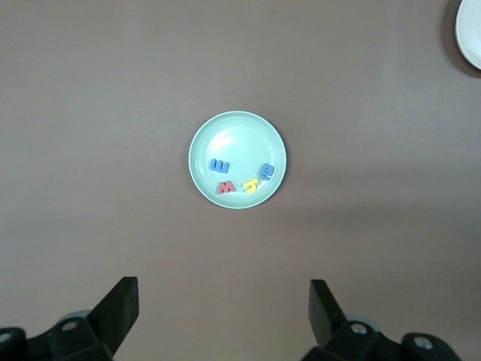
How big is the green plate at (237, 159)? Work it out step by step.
Physical size ≈ 19.8 cm
Opposite edges: (237, 111), (237, 208)
Size in the image = 208 - 111 = 97 px
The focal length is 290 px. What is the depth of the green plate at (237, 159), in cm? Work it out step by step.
Depth = focal length · physical size / size in the image = 290 · 19.8 / 97 = 59.2 cm
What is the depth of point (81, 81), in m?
0.607
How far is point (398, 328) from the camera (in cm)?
65.8
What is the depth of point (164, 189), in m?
0.633
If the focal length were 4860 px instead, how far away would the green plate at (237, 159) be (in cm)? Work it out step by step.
Depth = focal length · physical size / size in the image = 4860 · 19.8 / 97 = 992.0 cm
